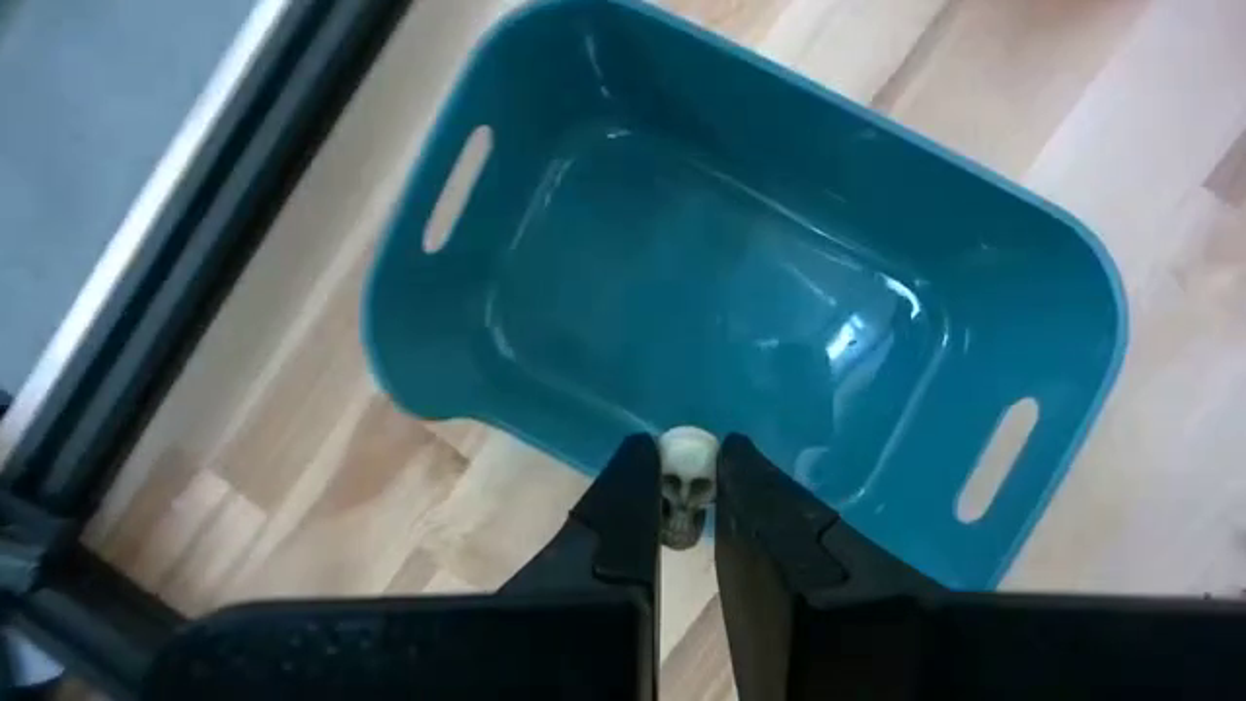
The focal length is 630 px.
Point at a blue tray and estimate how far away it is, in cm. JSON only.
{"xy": [729, 263], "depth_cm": 19.0}
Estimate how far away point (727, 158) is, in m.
0.180
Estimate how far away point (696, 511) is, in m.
0.105
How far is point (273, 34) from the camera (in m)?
0.179
